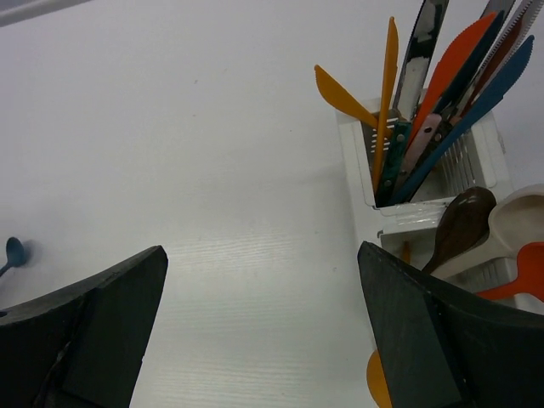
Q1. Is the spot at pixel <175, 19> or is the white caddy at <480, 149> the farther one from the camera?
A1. The spot at pixel <175, 19>

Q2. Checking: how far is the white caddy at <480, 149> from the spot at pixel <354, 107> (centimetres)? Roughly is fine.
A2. 9 centimetres

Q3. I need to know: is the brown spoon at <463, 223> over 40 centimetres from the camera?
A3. No

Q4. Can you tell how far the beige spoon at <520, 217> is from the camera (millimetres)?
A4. 194 millimetres

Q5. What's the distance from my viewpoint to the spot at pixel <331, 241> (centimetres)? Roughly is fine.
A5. 37 centimetres

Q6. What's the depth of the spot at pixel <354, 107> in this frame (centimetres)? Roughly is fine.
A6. 24 centimetres

